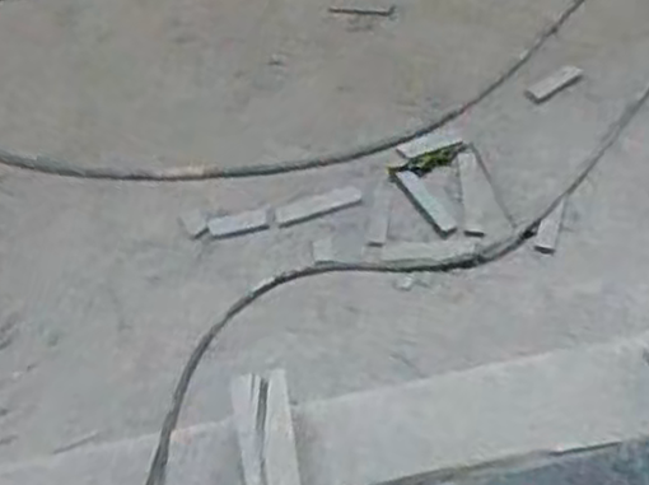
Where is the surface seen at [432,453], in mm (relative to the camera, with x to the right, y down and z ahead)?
(88, 172, 763)

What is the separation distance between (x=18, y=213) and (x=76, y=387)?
0.604 feet

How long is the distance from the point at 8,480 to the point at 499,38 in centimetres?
65.2

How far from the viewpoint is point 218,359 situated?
0.80 meters

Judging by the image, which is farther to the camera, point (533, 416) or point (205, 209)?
point (205, 209)

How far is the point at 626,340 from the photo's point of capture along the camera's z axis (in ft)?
2.66

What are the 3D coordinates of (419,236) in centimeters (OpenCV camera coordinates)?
(8.9, -0.6, 86.6)

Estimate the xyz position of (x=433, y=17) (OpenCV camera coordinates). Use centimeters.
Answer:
(12.1, -24.9, 101.3)

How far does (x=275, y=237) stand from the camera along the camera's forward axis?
856 mm

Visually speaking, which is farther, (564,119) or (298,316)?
(564,119)

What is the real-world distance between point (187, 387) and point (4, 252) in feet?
0.71

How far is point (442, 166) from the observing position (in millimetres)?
896

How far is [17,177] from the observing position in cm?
87.6

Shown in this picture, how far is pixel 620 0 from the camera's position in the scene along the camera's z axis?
3.264 feet

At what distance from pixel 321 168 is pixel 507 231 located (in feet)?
0.61

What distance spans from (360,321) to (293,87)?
10.39 inches

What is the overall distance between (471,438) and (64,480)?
331mm

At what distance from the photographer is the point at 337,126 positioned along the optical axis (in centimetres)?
90.1

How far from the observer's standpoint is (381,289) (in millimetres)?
837

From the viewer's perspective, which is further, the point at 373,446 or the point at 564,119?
the point at 564,119

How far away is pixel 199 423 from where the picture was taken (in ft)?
2.53
